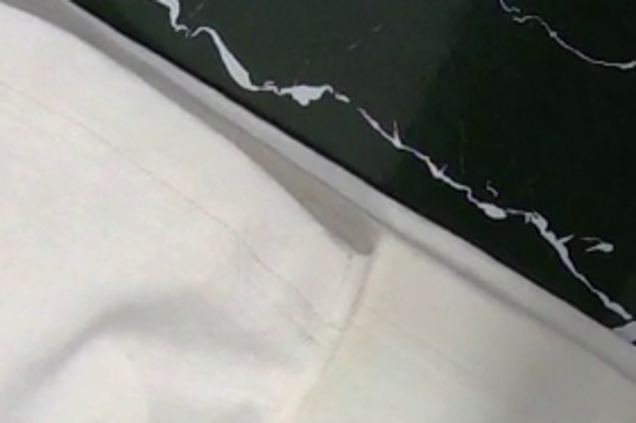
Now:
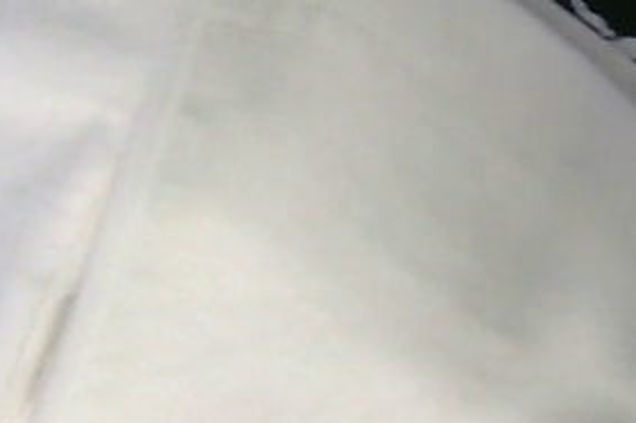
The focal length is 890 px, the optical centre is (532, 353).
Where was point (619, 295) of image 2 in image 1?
out of view
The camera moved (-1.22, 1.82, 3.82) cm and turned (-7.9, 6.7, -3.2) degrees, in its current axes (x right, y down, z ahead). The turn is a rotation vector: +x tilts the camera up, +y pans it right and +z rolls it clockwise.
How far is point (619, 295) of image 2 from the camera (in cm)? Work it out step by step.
Same point in image 1: out of view, so can't triangulate
Depth by eye ~ 15.7 cm
